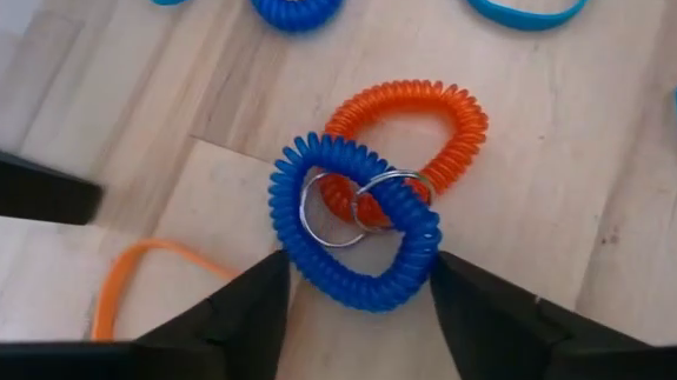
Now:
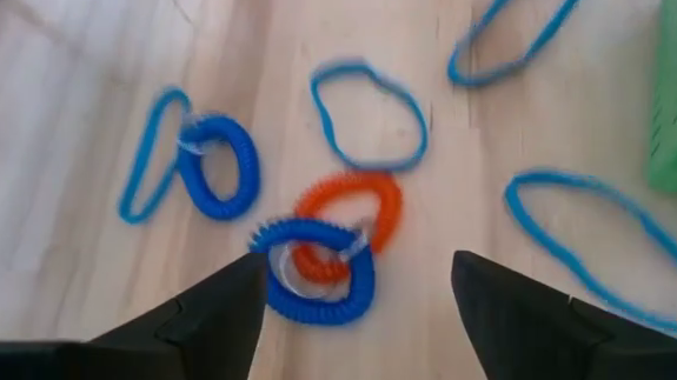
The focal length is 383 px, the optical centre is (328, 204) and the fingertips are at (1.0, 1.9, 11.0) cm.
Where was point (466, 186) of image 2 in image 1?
[622, 72]
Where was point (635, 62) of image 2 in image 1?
out of view
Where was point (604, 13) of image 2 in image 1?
out of view
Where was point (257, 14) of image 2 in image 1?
out of view
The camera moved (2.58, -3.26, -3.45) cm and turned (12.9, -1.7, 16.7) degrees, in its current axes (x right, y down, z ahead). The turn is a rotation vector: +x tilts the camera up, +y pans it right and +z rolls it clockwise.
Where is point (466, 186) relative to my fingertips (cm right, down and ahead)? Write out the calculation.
Match in image 1: (622, 72)
Lens distortion: small
Without the rotation = (622, 72) rotated by (-12.9, 1.7, -16.7) degrees = (582, 85)
Parallax in x = 582 − 466 = 116 px
Pixels from centre = 582 − 328 = 254 px
Depth = (focal length × move right − pixels from centre × move ahead) ÷ parallax = (383 × 2.58 − 254 × (-3.45)) ÷ 116 = (988.14 − (-876.3)) ÷ 116 = 1864.44 ÷ 116 = 16.1 cm
Right of the camera = (x − centre x) × depth ÷ focal length = (466 − 328) × 16.1 ÷ 383 = 5.8 cm
Down from the camera = (y − centre y) × depth ÷ focal length = (186 − 204) × 16.1 ÷ 383 = -0.8 cm
From the fingertips = (right, down, depth) − fingertips = (5.8, -0.8, 16.1) − (1.0, 1.9, 11.0) = (4.8, -2.7, 5.1) cm
Would closing now pinch that exact spot? no
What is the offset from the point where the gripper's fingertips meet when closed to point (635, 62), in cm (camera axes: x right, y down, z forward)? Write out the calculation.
Match in image 1: out of view, so can't triangulate
Depth by eye ≈ 15.6 cm
Right of the camera ≈ 12.7 cm
Down from the camera ≈ -5.9 cm
From the fingertips = (right, down, depth) − fingertips = (12.7, -5.9, 15.6) − (1.0, 1.9, 11.0) = (11.7, -7.8, 4.6) cm
Would closing now pinch that exact spot? no
